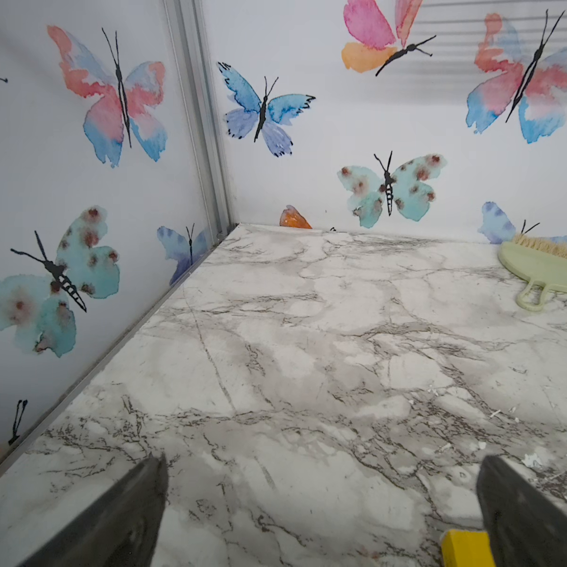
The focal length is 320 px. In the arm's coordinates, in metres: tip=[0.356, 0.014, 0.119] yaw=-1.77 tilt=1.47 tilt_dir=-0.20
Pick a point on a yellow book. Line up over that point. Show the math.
Yellow book: at (464, 546)
Spot straight below the gripper: below the picture
Gap right in the picture ≈ 0.080 m
Gap up in the picture ≈ 0.017 m
Picture right, in the arm's axes = (cos(yaw), sin(yaw)) = (cos(-1.77), sin(-1.77)) = (-0.198, -0.980)
Picture up, in the arm's axes = (-sin(yaw), cos(yaw)) = (0.980, -0.198)
Move = gap right * picture right + gap up * picture up = 0.080 * (-0.198, -0.980) + 0.017 * (0.980, -0.198) = (0.001, -0.082) m
Target = tip + move = (0.356, 0.014) + (0.001, -0.082) = (0.357, -0.068) m
Length of the move = sqrt(0.001^2 + (-0.082)^2) = 0.082 m
Lined up before the move (within 0.02 m)? 0.082 >= 0.02, so no
